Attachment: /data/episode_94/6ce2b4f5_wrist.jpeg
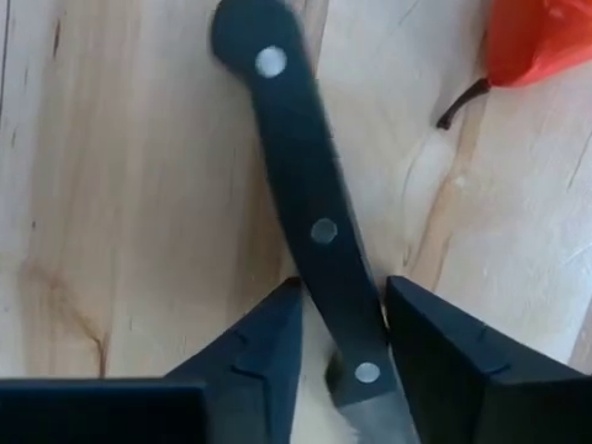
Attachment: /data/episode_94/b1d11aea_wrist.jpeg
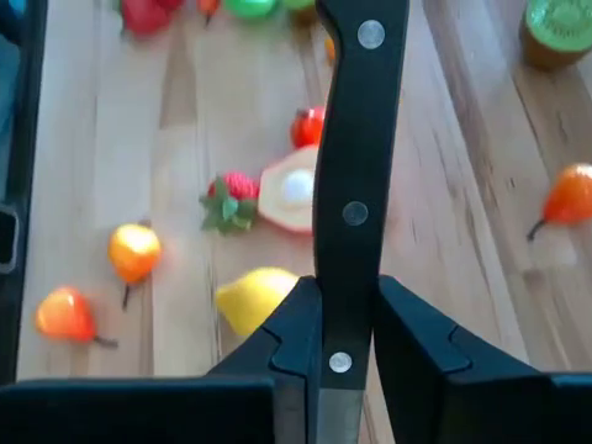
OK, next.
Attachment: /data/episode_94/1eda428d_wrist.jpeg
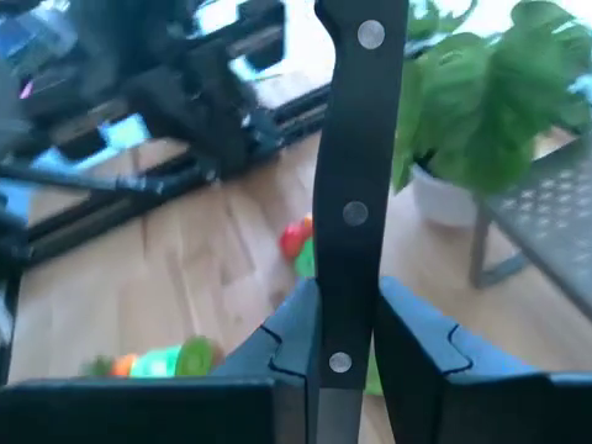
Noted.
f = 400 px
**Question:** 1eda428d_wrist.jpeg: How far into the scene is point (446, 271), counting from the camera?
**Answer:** about 0.400 meters

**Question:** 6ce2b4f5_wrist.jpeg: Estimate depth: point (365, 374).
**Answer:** about 0.104 meters

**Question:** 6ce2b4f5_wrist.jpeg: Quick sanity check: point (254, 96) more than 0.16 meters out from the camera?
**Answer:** no

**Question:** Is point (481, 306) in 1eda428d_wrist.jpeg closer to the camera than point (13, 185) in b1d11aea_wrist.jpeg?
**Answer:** no

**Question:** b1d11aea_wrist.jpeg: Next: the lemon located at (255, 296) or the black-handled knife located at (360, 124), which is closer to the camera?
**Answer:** the black-handled knife

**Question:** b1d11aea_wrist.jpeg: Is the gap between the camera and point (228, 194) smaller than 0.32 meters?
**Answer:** yes

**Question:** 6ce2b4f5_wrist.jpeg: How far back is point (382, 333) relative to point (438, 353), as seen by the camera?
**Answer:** about 0.029 meters

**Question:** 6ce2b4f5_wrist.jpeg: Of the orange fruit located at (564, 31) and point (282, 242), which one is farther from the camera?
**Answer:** point (282, 242)

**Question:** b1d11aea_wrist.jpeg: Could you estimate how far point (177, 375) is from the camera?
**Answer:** about 0.246 meters

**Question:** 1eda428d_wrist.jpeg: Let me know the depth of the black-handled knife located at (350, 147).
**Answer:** about 0.088 meters

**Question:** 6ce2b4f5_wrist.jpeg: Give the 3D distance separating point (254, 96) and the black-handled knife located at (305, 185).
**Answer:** about 0.022 meters

